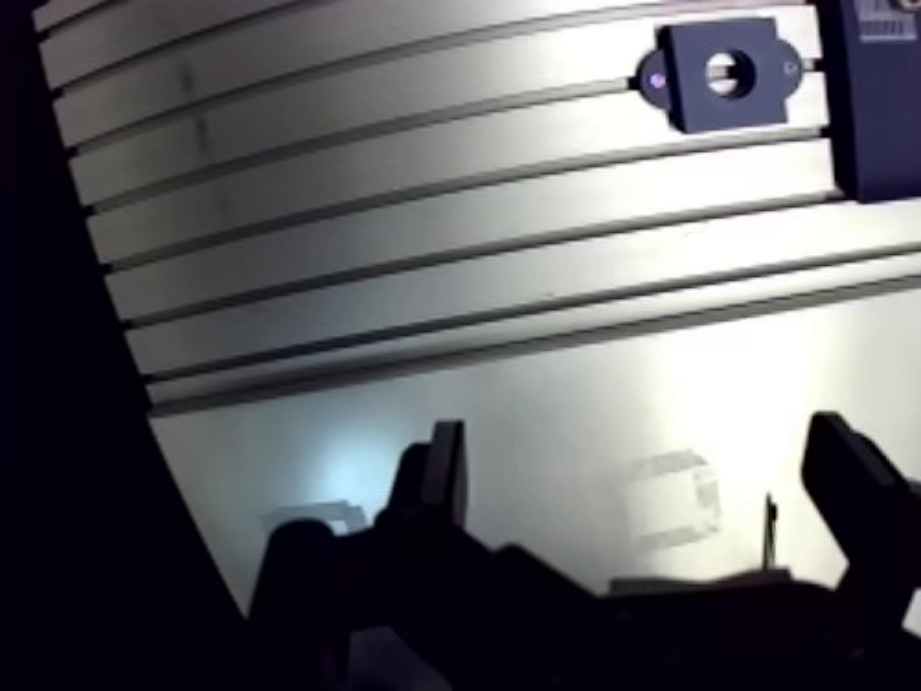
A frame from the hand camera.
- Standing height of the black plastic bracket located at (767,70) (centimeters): 2.8
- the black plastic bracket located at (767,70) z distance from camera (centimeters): 42.2
